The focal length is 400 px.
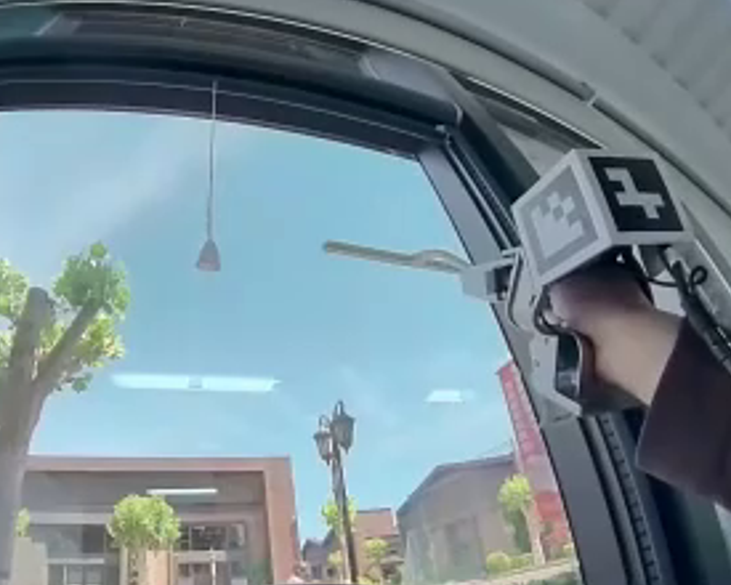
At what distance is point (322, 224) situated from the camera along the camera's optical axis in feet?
1.754

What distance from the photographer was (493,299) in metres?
0.345

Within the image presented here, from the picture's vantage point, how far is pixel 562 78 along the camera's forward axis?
4.869 feet

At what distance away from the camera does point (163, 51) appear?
0.539m

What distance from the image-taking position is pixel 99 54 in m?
0.500

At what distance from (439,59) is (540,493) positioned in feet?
2.666

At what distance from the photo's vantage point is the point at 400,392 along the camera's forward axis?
40.9 centimetres

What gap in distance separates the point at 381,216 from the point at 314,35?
0.860 m

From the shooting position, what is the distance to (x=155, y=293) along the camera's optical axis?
0.365m

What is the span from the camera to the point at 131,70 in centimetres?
51.9

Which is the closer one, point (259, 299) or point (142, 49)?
point (259, 299)

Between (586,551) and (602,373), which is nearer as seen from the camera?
(602,373)

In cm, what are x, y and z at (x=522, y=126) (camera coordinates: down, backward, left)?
(-67.3, -163.8, -62.5)

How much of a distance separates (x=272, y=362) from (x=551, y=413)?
24.8 cm

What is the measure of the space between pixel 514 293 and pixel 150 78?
1.837ft

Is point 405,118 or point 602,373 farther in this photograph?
point 405,118

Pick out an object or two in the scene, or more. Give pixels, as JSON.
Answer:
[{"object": "squeegee", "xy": [405, 259]}]

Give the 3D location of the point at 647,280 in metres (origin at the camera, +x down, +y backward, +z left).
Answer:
(-0.017, -0.258, -0.187)
